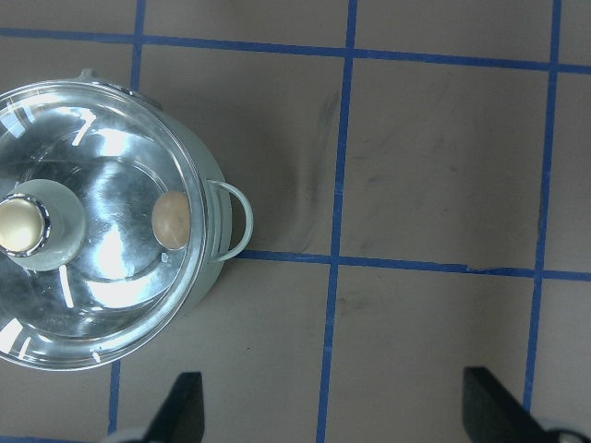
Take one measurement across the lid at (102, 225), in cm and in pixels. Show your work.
Real span: about 23.9 cm
Edges: (102, 83), (102, 363)
Span in the image = 363 - 83 = 280 px
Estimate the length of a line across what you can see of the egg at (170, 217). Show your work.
Real span: about 5.6 cm
Edges: (170, 191), (170, 248)
Span in the image = 248 - 191 = 57 px
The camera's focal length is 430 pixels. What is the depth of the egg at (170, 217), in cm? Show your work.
Distance from the camera = focal length * real span / span in the image = 430 * 5.6 / 57 = 42.2 cm
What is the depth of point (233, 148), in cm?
49.0
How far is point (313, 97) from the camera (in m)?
0.489
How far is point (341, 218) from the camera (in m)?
0.492
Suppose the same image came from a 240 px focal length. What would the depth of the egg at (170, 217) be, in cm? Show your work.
Distance from the camera = focal length * real span / span in the image = 240 * 5.6 / 57 = 23.6 cm
